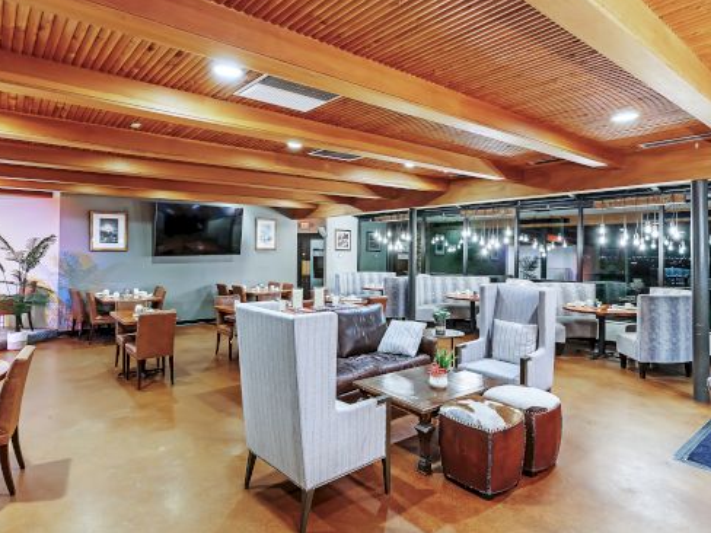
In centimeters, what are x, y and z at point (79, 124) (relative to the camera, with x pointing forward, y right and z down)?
(397, -255, -131)

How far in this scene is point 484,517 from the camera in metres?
2.72

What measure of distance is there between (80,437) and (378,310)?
3160mm

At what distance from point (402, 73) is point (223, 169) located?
3.89 m

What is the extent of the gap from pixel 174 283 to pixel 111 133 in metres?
5.71

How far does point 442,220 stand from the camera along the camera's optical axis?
11119mm

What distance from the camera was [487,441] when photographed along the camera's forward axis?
9.43ft

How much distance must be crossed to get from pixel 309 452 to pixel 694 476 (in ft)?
9.38

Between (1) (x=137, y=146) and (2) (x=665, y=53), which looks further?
(1) (x=137, y=146)

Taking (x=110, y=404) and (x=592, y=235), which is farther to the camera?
(x=592, y=235)

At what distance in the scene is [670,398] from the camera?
5113mm

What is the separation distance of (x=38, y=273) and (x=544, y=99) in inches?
341

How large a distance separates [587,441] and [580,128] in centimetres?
279

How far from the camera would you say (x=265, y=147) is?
511 centimetres

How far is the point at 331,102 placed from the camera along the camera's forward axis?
3.48 m

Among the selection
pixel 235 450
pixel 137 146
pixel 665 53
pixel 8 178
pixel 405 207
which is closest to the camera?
pixel 665 53

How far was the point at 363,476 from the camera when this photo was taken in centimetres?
316

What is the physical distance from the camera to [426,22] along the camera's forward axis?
2267 millimetres

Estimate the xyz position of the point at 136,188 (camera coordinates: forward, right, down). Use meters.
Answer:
(6.95, -3.53, -1.25)

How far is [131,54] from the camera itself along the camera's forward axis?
8.47ft

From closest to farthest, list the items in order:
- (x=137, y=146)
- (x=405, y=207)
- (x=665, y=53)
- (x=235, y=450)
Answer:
(x=665, y=53)
(x=235, y=450)
(x=137, y=146)
(x=405, y=207)

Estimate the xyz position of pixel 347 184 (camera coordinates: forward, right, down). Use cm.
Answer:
(777, -15, -144)

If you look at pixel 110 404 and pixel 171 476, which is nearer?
pixel 171 476
